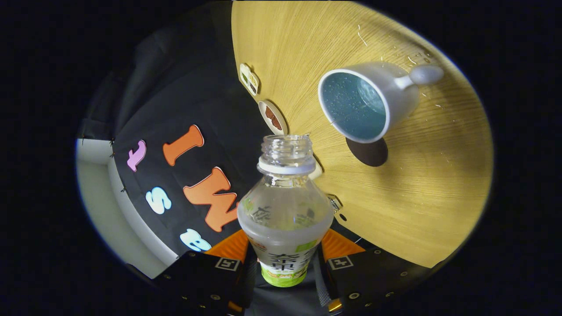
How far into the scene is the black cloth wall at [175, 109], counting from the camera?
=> 0.683 m
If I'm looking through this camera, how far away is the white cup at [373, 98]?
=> 0.134 m
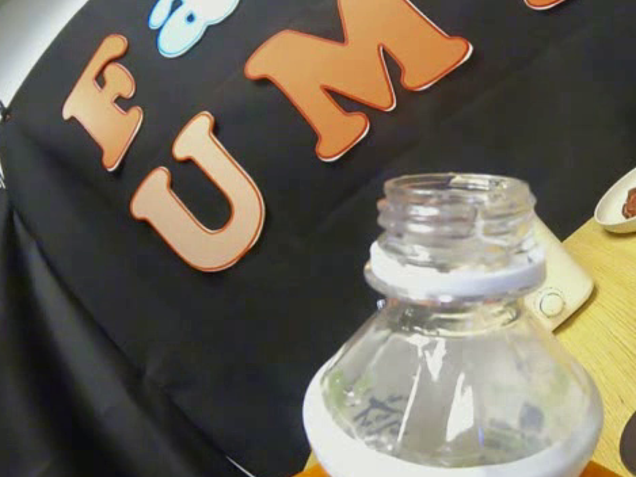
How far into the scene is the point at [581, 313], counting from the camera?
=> 0.402 m
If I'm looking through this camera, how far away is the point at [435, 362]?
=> 0.074 m
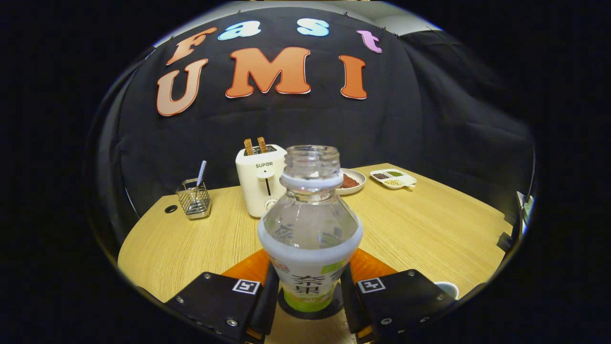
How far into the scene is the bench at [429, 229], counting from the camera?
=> 0.257 m
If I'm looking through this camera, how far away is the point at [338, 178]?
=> 0.080 m
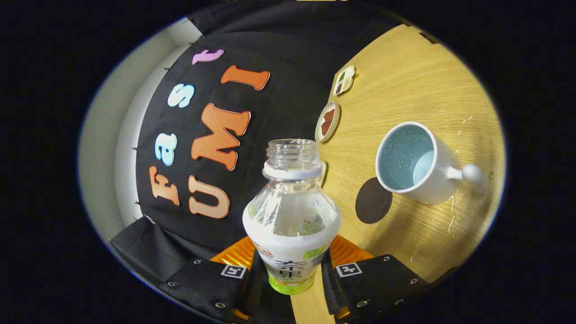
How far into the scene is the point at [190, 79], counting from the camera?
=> 0.639 m
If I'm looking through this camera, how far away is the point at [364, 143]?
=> 0.319 m
